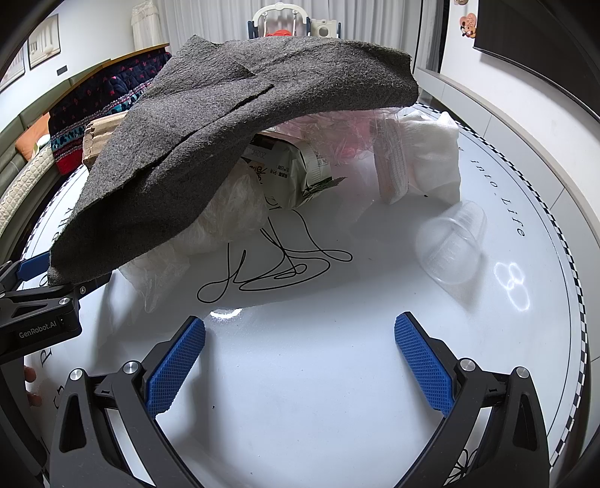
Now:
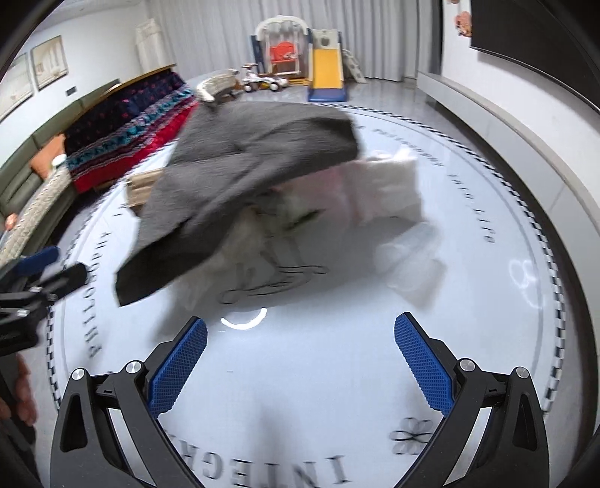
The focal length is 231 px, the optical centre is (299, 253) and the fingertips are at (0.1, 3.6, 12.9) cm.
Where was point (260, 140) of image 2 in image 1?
[276, 64]
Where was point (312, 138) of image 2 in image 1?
[352, 63]
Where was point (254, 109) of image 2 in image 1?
[266, 39]
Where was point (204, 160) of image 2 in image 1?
[190, 90]
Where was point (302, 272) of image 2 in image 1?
[317, 258]
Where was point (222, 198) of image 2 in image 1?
[211, 129]
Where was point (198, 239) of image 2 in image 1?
[169, 195]
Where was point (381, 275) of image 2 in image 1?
[422, 264]
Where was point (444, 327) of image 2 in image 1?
[489, 329]
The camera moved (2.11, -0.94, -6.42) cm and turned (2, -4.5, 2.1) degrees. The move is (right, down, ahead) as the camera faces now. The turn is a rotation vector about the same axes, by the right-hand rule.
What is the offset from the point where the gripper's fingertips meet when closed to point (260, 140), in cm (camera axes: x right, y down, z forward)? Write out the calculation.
Match in image 1: (276, 64)
Lens distortion: too large to triangulate
Estimated depth ≈ 15.4 cm
Right of the camera ≈ -2.9 cm
Down from the camera ≈ -8.3 cm
From the fingertips = (right, down, depth) - fingertips = (-2.9, -8.3, 15.4) - (0.1, 3.6, 12.9) = (-3.0, -11.9, 2.5) cm
If I closed now, would that point be between the fingertips? no
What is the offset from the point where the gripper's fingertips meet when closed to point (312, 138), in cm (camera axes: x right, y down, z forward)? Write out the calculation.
Match in image 1: (352, 63)
Lens distortion: too large to triangulate
Estimated depth ≈ 14.4 cm
Right of the camera ≈ 0.9 cm
Down from the camera ≈ -7.8 cm
From the fingertips = (right, down, depth) - fingertips = (0.9, -7.8, 14.4) - (0.1, 3.6, 12.9) = (0.8, -11.4, 1.5) cm
If I closed now, would that point be between the fingertips? no
